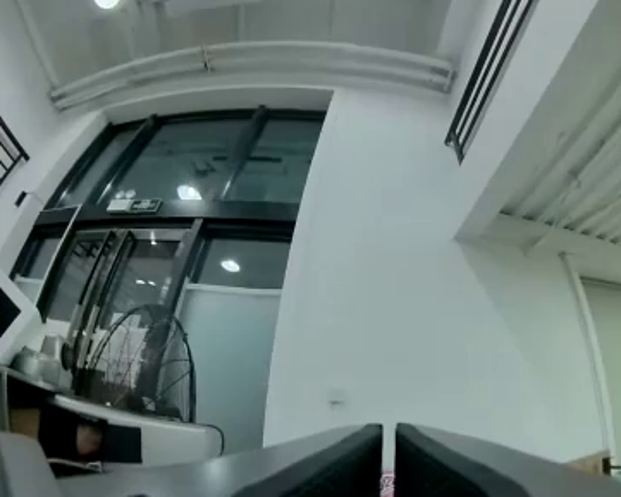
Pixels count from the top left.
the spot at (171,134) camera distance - 355.8 cm.
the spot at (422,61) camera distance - 275.6 cm.
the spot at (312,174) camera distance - 221.3 cm.
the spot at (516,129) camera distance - 103.9 cm.
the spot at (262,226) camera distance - 233.2 cm.
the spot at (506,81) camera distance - 112.5 cm.
